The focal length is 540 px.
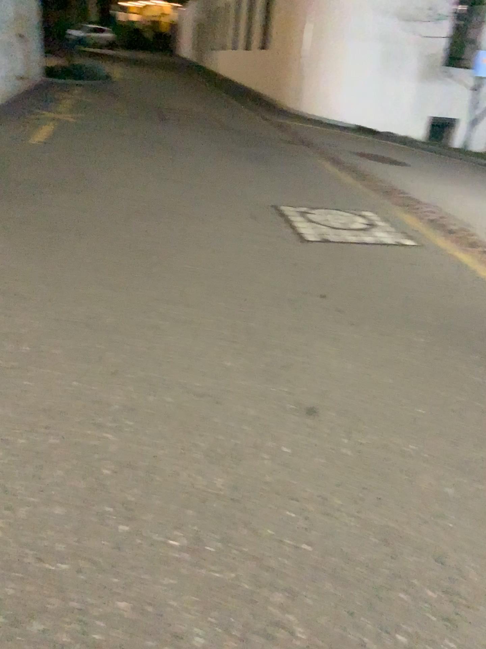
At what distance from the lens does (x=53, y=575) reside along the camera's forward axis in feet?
4.91

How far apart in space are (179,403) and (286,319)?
42.3 inches

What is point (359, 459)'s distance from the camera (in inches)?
83.9

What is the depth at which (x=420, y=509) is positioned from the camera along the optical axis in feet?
6.32

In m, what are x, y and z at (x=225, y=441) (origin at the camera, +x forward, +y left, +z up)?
(2.12, 0.07, -0.49)

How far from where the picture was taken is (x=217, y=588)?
60.6 inches

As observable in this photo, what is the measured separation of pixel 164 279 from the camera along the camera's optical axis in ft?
11.3

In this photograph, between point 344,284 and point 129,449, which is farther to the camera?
point 344,284

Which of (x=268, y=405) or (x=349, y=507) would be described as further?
(x=268, y=405)

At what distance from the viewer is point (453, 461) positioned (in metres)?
2.19

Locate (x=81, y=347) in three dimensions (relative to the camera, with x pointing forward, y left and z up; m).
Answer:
(2.57, 0.77, -0.14)

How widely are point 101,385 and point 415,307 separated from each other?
7.24 ft

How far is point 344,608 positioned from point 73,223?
3407 millimetres

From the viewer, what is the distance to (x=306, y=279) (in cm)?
378

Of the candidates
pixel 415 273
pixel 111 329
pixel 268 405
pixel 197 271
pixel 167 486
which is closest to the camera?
pixel 167 486

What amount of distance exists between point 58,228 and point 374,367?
2545 millimetres

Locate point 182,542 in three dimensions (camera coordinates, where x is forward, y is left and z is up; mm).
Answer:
(1658, 184, -693)

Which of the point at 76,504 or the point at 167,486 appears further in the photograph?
the point at 167,486

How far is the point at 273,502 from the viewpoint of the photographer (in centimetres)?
186

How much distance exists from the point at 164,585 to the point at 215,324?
5.37 ft

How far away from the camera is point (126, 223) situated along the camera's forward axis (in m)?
4.30

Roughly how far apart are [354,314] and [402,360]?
1.77ft

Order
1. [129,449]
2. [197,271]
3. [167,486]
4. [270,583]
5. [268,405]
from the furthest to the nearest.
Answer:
1. [197,271]
2. [268,405]
3. [129,449]
4. [167,486]
5. [270,583]
